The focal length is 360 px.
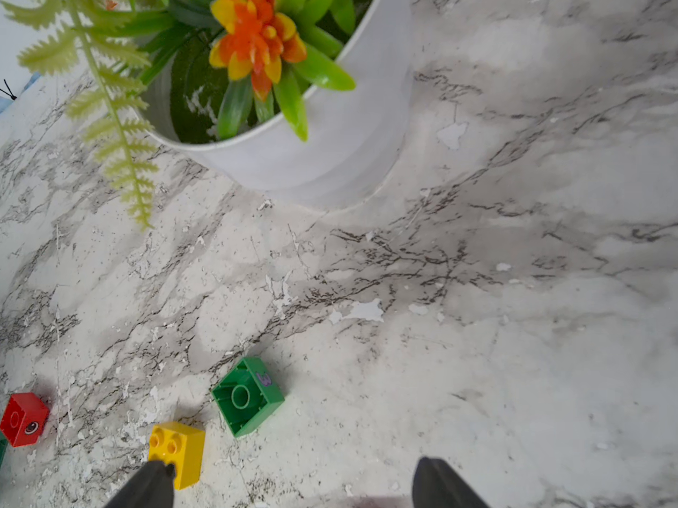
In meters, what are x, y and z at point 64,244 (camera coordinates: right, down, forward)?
(-0.283, -0.010, 0.333)

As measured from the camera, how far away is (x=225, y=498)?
218mm

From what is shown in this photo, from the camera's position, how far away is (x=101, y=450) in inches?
10.19

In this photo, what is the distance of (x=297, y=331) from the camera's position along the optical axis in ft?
0.748

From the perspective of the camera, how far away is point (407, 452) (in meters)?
0.193

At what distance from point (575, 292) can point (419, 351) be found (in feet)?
0.250

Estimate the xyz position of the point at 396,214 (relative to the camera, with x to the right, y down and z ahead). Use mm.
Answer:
(32, -21, 226)

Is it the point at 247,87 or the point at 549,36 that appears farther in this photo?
the point at 549,36

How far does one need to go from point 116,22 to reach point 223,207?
0.160 meters

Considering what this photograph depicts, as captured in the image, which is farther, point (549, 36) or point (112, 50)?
point (549, 36)

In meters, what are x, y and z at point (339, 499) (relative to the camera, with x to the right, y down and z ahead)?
(0.000, 0.129, 0.197)

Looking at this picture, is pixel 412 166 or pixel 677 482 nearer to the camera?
pixel 677 482

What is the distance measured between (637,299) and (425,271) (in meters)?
0.090

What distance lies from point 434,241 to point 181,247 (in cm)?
19.1

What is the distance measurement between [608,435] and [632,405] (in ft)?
0.051

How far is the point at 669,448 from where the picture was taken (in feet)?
0.543

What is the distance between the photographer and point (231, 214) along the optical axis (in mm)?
268

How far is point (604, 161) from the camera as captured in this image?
0.654 feet

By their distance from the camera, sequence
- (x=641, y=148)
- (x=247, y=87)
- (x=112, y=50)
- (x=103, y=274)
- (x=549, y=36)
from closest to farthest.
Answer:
(x=112, y=50) → (x=247, y=87) → (x=641, y=148) → (x=549, y=36) → (x=103, y=274)

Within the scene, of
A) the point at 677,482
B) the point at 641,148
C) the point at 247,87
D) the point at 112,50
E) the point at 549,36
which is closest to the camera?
the point at 112,50

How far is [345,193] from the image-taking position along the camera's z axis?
8.27 inches

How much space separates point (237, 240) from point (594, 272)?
0.207 meters

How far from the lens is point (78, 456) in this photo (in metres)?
0.266
